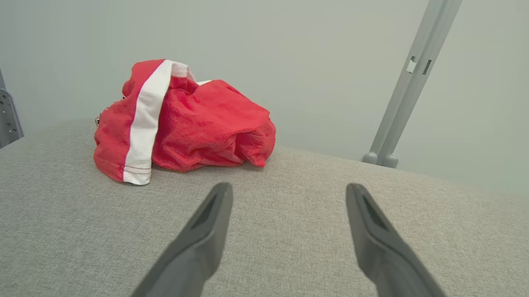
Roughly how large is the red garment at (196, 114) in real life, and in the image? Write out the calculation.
True size ≈ 17.4 cm
Opposite edges: (97, 129), (258, 105)
Size in the image = √((258 − 97)² + (129 − 105)²) = 163 px
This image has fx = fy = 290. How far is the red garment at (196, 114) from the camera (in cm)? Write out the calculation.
Depth = focal length × true size / size in the image = 290 × 17.4 / 163 = 31.0 cm
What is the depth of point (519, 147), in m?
0.712
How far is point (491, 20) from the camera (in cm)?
55.2
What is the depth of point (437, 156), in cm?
72.5
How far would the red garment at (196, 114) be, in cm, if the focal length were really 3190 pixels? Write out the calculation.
Depth = focal length × true size / size in the image = 3190 × 17.4 / 163 = 340.5 cm
